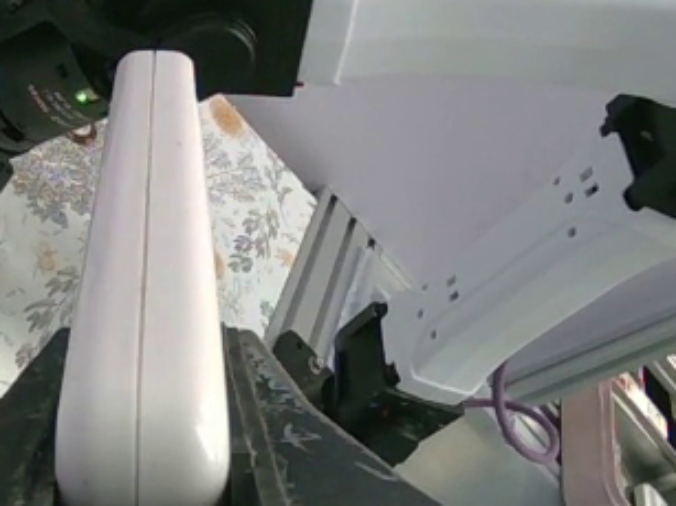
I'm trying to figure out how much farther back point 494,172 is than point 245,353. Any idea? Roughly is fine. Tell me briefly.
Close to 78 cm.
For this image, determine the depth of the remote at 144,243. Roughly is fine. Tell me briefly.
Maybe 12 cm.
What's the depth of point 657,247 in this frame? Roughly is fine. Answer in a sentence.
It's about 49 cm away.
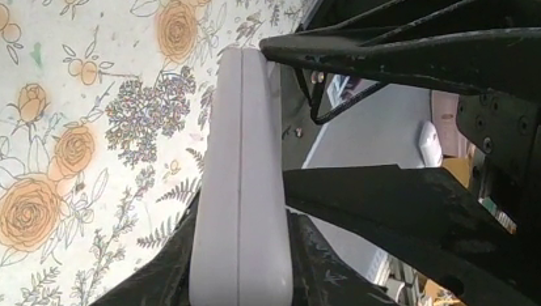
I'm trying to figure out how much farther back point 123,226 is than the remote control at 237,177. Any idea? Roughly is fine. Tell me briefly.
Close to 24 cm.
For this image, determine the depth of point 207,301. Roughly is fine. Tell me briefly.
Maybe 8 cm.
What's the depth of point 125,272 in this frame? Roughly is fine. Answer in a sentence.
It's about 36 cm away.
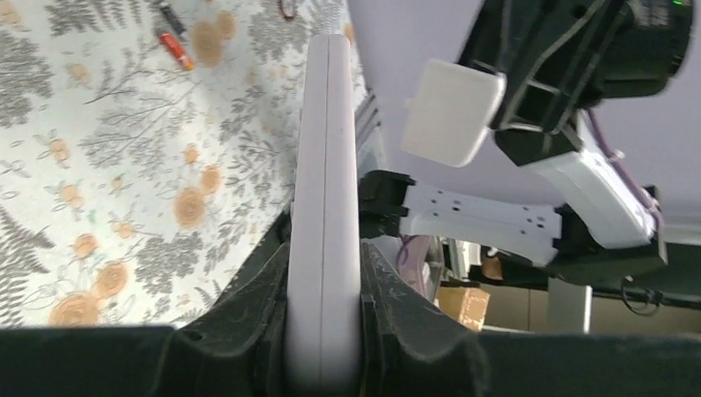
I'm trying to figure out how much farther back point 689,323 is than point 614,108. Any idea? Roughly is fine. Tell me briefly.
Close to 311 cm.
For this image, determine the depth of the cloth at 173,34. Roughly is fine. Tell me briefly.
Maybe 42 cm.
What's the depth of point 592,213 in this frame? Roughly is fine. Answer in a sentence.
It's about 47 cm away.
